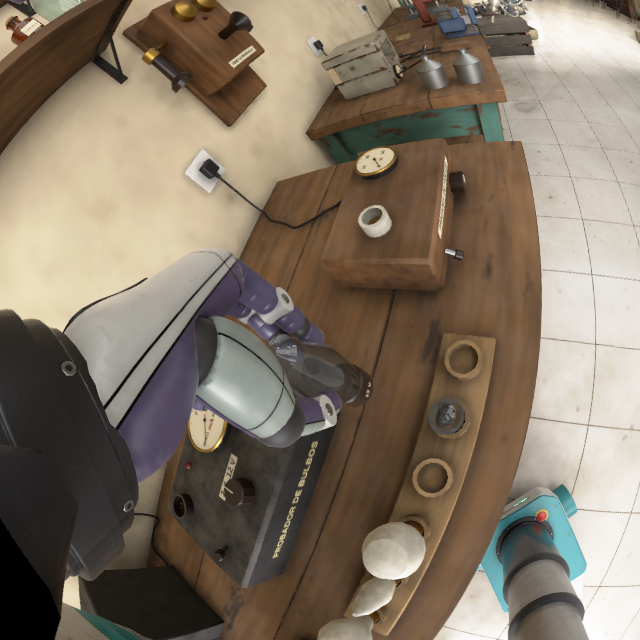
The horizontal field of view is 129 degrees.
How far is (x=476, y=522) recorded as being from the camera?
0.754ft

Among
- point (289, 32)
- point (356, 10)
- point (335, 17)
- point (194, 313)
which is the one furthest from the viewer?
point (356, 10)

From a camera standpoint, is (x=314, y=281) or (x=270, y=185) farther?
(x=270, y=185)

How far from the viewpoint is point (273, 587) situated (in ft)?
1.009

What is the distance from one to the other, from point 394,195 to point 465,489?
401mm

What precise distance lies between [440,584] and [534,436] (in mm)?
911

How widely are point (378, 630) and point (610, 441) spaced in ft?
3.636

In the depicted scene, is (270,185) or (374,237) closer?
(374,237)

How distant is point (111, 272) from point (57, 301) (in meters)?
0.126

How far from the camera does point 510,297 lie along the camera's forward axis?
31.1 centimetres

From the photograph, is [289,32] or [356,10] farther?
[356,10]

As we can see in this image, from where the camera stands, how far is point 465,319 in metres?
0.337

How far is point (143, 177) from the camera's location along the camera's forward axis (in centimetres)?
46.0

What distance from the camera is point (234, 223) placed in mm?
669

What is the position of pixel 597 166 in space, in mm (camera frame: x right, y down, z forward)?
(1636, -905, 908)

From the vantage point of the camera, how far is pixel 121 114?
0.378 meters

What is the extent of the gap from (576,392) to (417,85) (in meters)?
1.228

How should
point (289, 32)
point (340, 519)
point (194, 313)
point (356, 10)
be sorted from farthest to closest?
point (356, 10)
point (289, 32)
point (340, 519)
point (194, 313)

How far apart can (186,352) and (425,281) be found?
1.122 ft

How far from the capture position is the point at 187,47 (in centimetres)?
36.3

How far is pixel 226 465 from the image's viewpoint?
341 mm

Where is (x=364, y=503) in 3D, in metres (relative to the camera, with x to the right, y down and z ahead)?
(0.058, 0.237, 0.311)

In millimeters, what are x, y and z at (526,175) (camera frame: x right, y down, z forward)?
(350, -245, 346)
